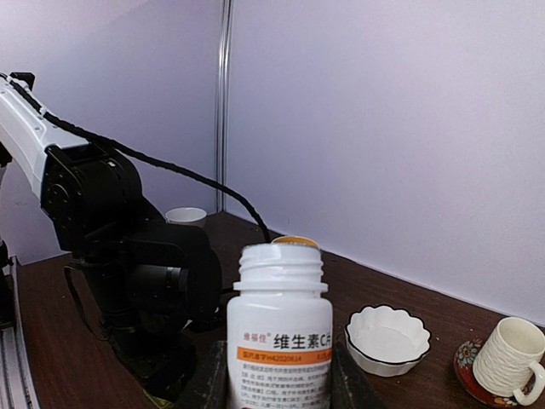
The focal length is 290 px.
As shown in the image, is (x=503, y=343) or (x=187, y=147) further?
(x=187, y=147)

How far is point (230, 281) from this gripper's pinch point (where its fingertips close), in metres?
0.519

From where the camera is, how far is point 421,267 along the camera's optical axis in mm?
610

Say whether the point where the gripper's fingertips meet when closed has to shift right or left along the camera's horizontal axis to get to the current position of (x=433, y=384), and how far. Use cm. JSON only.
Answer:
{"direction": "right", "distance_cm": 22.7}

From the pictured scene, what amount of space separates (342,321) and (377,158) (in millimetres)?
376

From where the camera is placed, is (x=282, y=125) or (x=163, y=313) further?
(x=282, y=125)

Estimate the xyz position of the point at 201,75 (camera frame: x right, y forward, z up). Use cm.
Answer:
(-25.2, 88.4, 42.6)

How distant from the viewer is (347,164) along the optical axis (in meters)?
0.705

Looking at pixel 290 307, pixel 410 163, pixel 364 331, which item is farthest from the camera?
pixel 410 163

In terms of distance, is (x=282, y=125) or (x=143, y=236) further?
(x=282, y=125)

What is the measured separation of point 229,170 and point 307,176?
33.7cm

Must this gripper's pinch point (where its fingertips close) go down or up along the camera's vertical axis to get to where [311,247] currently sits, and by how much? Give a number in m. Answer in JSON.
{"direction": "up", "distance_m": 0.041}

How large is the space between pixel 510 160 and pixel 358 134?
0.362 meters

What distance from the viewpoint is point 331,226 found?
0.765 m

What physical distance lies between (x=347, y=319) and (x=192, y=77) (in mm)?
831

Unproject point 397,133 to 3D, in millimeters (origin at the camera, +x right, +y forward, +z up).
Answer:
(273, 603, 157)

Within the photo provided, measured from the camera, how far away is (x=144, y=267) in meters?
0.191

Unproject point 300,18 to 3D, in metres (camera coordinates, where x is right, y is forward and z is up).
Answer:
(0.067, 0.706, 0.523)

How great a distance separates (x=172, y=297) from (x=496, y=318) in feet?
2.020

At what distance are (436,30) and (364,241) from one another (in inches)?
21.19

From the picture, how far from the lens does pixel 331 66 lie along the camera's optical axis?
0.678 meters

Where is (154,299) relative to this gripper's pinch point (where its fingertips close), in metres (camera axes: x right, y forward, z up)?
(-0.088, 0.093, -0.014)

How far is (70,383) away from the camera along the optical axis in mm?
275

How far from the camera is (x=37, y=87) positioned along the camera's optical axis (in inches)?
20.16

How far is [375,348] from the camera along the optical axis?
39.7 centimetres

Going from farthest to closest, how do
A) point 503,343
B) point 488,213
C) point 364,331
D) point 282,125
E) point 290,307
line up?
point 282,125 > point 488,213 > point 364,331 > point 503,343 > point 290,307

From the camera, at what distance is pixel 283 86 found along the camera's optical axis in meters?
0.793
